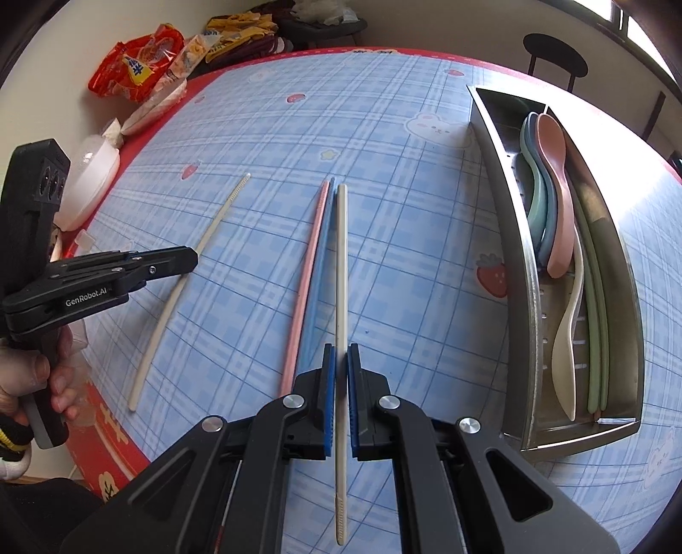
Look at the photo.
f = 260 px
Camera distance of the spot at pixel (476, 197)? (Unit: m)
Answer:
0.167 metres
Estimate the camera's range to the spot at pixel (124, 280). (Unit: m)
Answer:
0.108 metres
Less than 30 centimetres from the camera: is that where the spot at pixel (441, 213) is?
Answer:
yep
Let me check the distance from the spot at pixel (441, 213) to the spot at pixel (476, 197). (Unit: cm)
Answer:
3.4 centimetres
